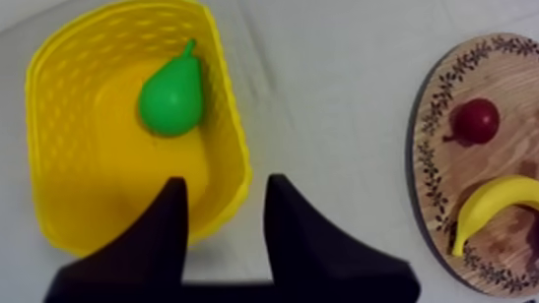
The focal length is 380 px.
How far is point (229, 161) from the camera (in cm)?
32.8
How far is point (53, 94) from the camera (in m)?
0.35
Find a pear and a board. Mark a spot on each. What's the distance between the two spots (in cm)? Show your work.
Pear: pixel (171, 98), depth ≈ 35.4 cm
Board: pixel (437, 120), depth ≈ 36.5 cm
Difference across the image ≈ 28.2 cm
Depth difference = 36.5 - 35.4 = 1.1 cm
Total distance = √(difference across the image² + depth difference²) = √(28.2² + 1.1²) = 28.2 cm
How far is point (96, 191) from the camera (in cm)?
38.7
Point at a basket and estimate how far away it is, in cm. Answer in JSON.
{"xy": [62, 71], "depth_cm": 36.1}
